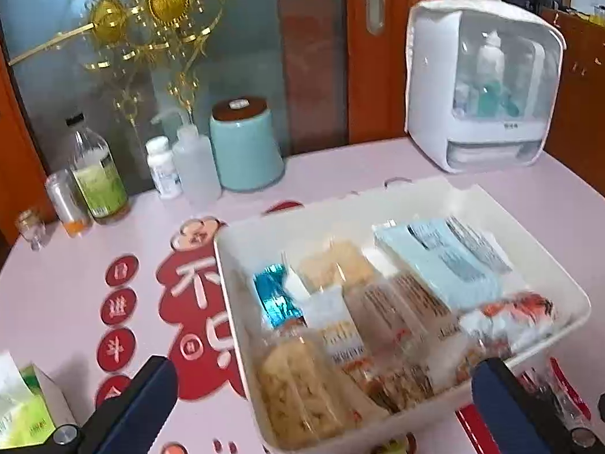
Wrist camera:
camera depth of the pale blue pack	362 mm
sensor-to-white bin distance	283 mm
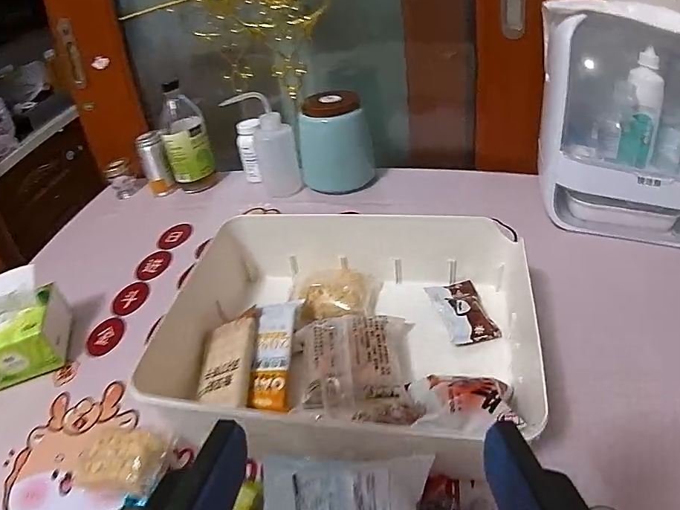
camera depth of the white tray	359 mm
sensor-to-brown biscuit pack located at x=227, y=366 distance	394 mm
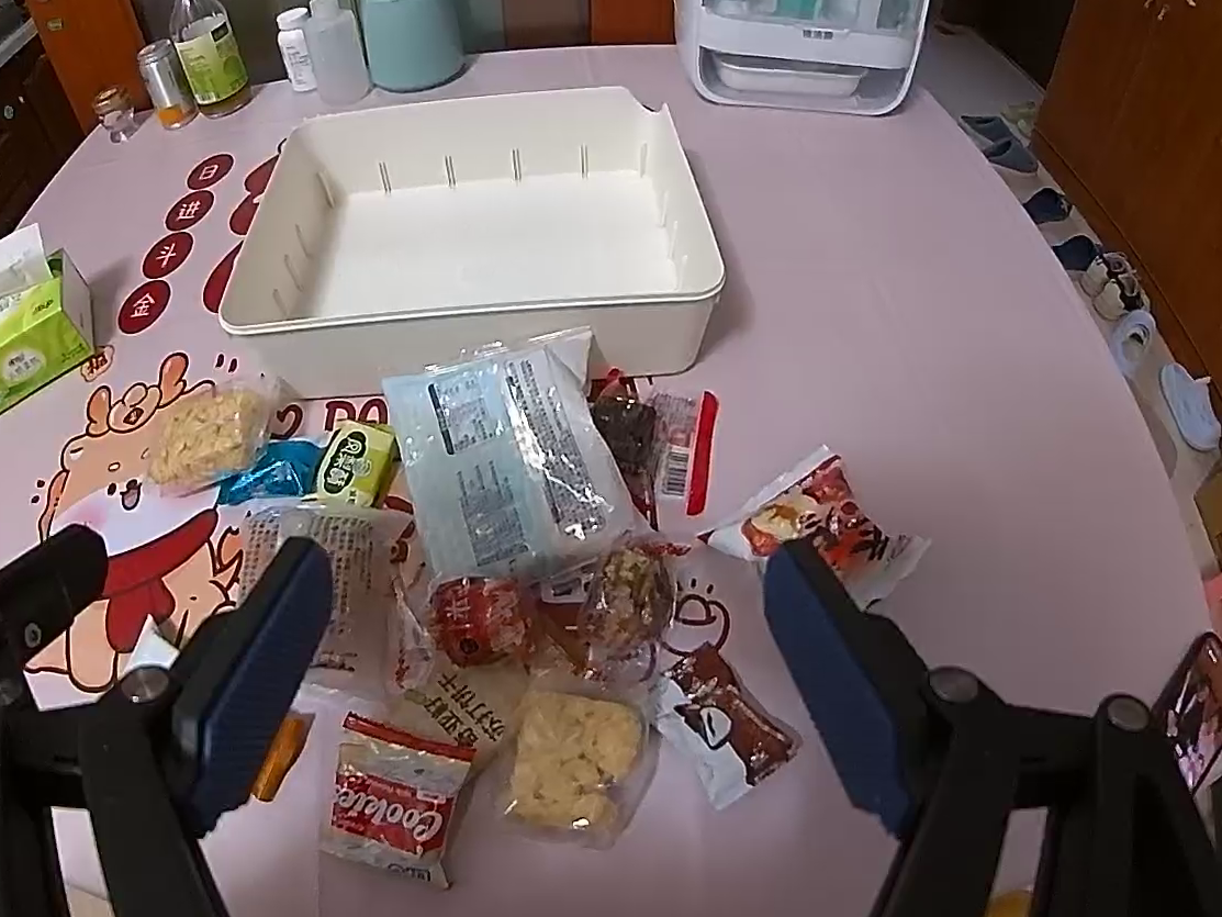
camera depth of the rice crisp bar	387 mm
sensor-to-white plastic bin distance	397 mm
